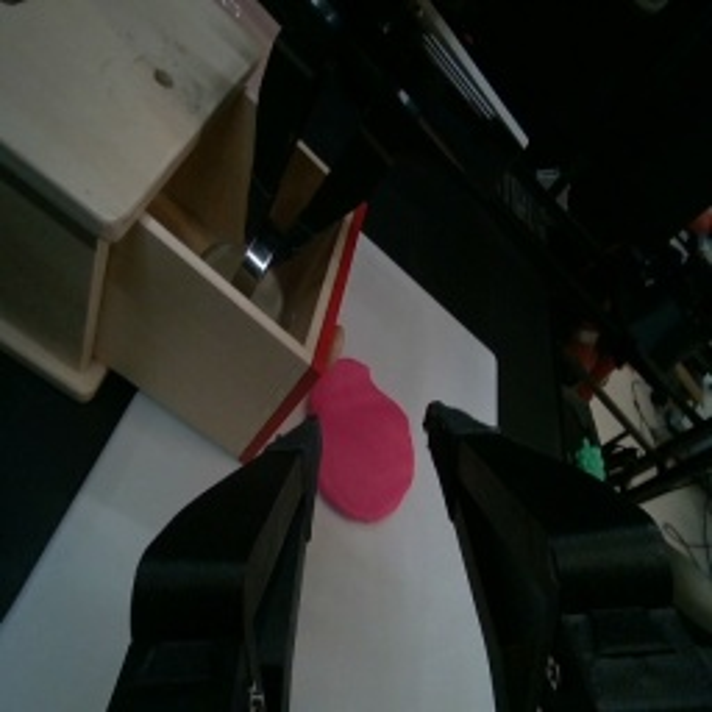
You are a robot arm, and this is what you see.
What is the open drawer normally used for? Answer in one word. Storage
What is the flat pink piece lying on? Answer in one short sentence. It is lying on a flat white surface.
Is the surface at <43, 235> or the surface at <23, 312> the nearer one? That would be the surface at <43, 235>.
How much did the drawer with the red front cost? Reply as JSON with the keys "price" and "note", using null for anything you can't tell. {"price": null, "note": "The photo does not show what the drawer cost, so I can't tell."}
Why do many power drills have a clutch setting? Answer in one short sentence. The clutch limits the turning force so that screws are not overdriven or stripped.
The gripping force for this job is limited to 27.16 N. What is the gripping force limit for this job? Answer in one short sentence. The gripping force limit is 27.16 N.
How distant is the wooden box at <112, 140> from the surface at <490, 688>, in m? About 0.339 m, straight-line.
